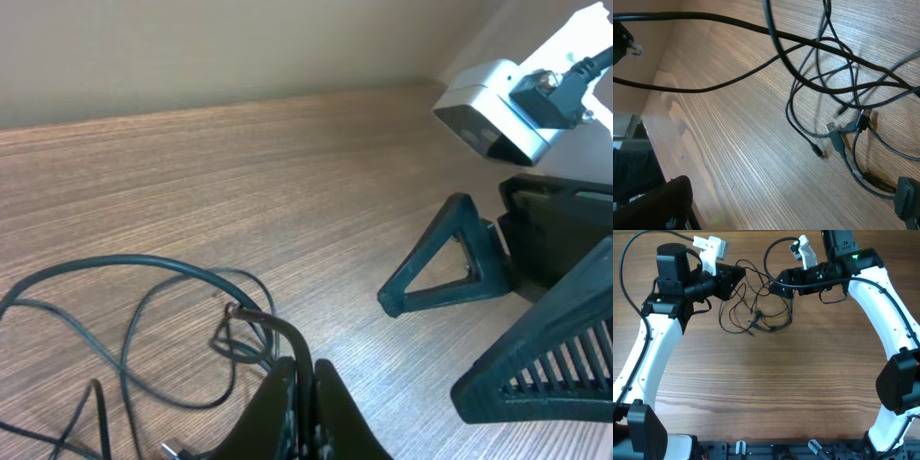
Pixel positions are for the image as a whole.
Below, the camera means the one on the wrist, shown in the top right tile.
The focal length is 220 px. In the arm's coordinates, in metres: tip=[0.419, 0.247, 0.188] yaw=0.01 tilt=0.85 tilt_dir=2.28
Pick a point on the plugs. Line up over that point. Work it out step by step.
Plugs: pixel (843, 131)
Spot straight below the gripper: (899, 163)
Gap right in the image ~ -0.067 m
Gap up in the image ~ 0.039 m
Image right, in the arm's axes = (cos(yaw), sin(yaw)) = (cos(0.01), sin(0.01)) = (1.000, 0.010)
Image up, in the arm's axes = (-sin(yaw), cos(yaw)) = (-0.010, 1.000)
Move = gap right * image right + gap up * image up = -0.067 * (1.000, 0.010) + 0.039 * (-0.010, 1.000) = (-0.067, 0.038) m
Goal = tip + move = (0.419, 0.247) + (-0.067, 0.038) = (0.352, 0.285) m
Length of the move = sqrt((-0.067)**2 + 0.038**2) = 0.077 m
Lined up already (within 0.02 m)? 0.077 >= 0.02, so no
